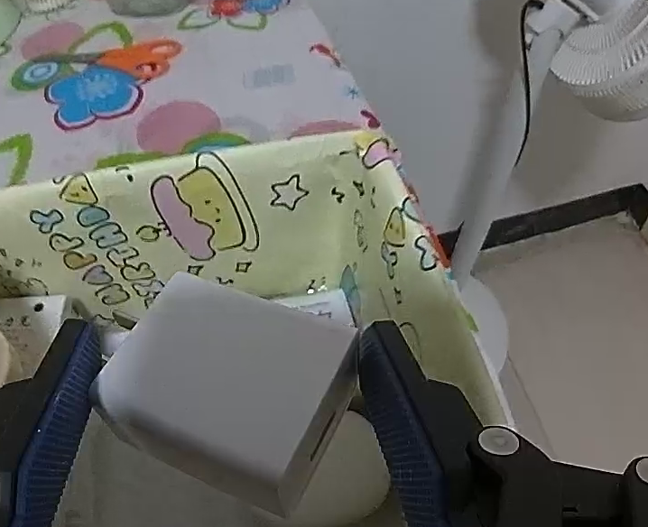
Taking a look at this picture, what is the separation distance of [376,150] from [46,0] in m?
0.43

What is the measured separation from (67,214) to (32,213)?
0.040 feet

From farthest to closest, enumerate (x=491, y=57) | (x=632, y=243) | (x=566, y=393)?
(x=632, y=243) → (x=566, y=393) → (x=491, y=57)

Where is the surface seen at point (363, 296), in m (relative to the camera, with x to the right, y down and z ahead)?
(0.014, 0.012, 0.199)

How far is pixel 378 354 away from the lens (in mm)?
106

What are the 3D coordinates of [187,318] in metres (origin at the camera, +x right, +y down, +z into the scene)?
(-0.028, 0.012, 0.113)

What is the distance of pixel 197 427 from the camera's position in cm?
9.9

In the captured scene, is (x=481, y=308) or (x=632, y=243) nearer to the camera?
(x=481, y=308)

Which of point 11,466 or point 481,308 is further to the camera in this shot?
point 481,308

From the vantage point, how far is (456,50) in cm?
71.9

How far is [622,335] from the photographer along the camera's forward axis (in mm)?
1062

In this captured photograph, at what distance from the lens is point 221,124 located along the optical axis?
334mm

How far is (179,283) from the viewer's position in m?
0.12

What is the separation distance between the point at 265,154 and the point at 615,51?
48.2cm

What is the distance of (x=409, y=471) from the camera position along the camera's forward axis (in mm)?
88

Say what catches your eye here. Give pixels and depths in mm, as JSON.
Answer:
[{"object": "white charger block", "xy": [234, 385], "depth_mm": 105}, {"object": "yellow fabric bin", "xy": [143, 218], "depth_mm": 184}]

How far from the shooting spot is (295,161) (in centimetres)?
18.4

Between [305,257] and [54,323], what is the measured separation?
9.8 centimetres
